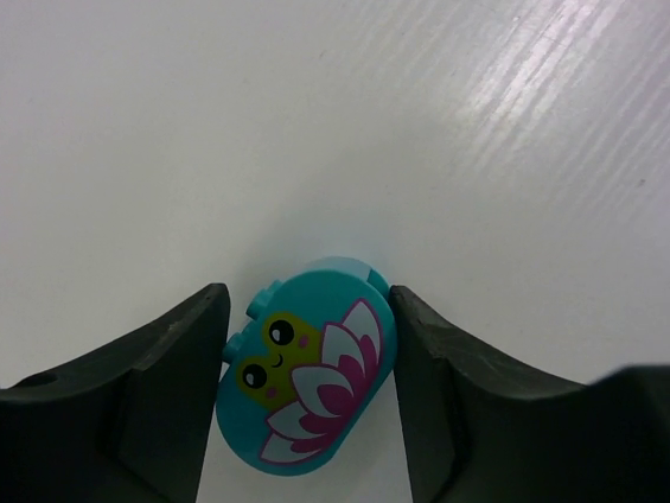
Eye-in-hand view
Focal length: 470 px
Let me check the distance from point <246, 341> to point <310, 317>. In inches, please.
0.7 in

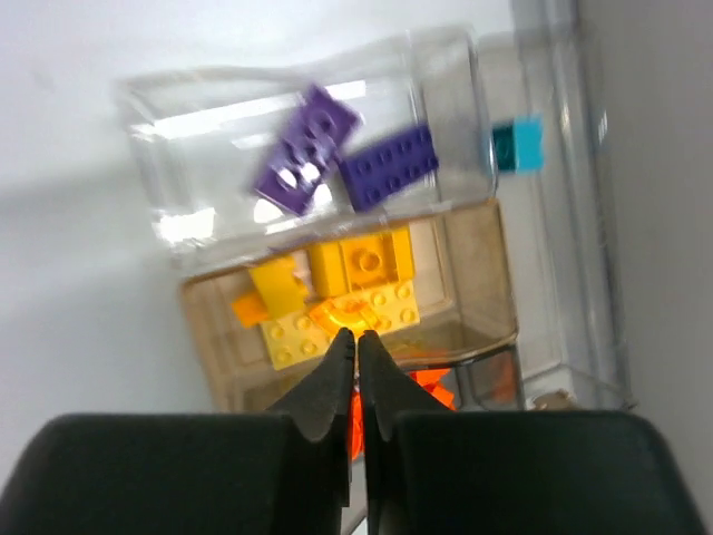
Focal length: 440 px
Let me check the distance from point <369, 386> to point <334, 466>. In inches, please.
1.4 in

